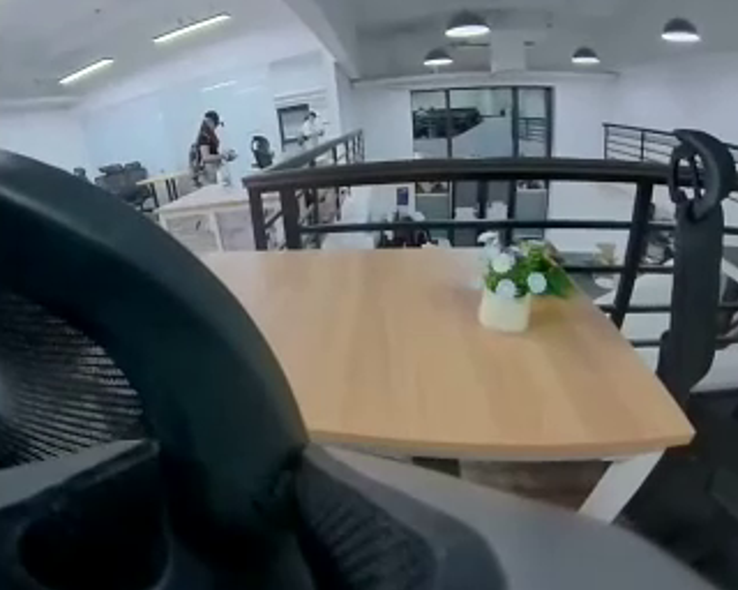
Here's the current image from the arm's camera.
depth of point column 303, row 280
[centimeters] 101.7
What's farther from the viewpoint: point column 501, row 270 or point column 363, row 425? point column 501, row 270
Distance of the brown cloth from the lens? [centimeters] Not in frame.
